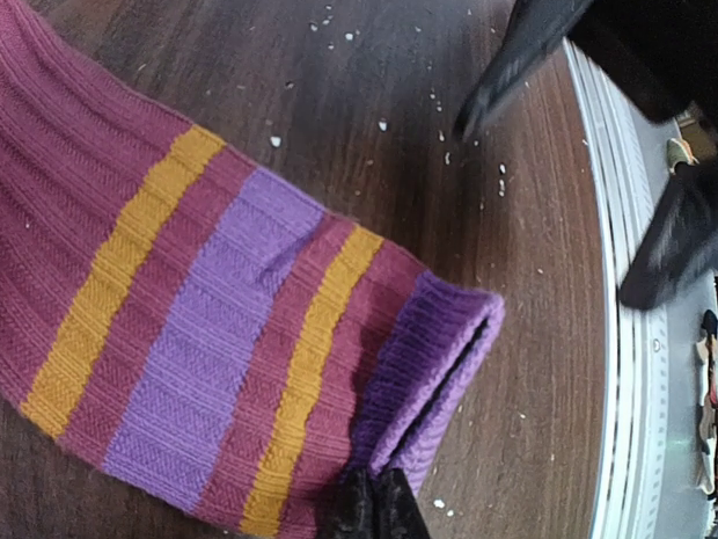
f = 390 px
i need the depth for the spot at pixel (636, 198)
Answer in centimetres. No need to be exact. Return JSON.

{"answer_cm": 27}

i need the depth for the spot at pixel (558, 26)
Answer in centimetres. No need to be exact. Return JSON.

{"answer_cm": 7}

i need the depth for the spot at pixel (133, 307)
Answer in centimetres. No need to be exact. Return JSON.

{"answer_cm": 7}

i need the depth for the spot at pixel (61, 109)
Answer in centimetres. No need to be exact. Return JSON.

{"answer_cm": 7}

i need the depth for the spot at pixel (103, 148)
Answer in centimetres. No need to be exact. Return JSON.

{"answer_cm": 8}

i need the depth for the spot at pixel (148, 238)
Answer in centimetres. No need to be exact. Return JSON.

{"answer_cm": 8}

